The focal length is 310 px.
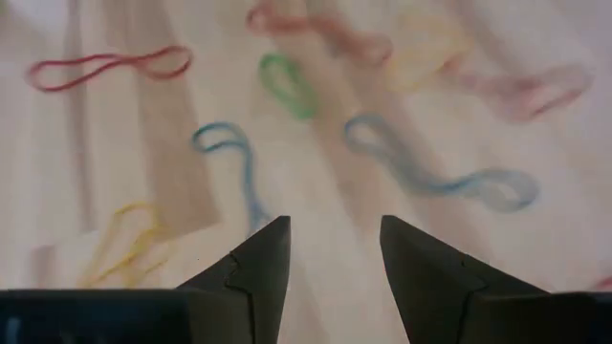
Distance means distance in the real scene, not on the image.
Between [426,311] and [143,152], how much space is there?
245 mm

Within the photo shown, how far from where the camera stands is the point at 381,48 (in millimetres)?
287

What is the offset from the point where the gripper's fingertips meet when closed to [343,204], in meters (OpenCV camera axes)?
(0.016, 0.003, 0.119)

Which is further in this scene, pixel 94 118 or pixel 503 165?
pixel 94 118

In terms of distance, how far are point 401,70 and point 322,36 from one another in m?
0.081

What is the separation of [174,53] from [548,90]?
1.103 ft

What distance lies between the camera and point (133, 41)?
30.2cm

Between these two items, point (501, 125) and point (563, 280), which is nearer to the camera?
point (563, 280)

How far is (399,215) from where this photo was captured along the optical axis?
0.224 meters

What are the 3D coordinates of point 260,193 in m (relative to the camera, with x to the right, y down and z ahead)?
(-0.035, 0.014, 0.234)

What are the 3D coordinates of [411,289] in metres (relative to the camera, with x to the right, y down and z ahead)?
(0.028, 0.031, 0.083)

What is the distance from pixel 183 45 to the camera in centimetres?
29.8

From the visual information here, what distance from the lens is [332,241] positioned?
218mm

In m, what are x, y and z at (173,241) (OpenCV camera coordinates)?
(-0.095, 0.048, 0.222)

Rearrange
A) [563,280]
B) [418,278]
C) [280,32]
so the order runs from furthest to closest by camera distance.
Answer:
1. [280,32]
2. [563,280]
3. [418,278]

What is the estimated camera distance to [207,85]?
277mm

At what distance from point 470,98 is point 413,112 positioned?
2.04 inches

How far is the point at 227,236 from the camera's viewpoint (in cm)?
22.2

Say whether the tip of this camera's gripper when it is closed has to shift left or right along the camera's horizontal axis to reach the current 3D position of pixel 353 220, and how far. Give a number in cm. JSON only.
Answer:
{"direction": "right", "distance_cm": 2.3}

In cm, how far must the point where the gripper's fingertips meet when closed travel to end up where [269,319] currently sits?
4.3

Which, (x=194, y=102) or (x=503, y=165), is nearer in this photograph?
(x=503, y=165)

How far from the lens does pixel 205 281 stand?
6.2 cm

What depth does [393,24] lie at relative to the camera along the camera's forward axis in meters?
0.299

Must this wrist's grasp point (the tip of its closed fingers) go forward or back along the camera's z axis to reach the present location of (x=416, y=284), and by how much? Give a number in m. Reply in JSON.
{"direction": "back", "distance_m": 0.030}

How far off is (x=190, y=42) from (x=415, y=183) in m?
0.245

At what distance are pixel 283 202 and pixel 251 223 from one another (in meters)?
0.028

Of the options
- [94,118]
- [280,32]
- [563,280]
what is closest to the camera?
[563,280]
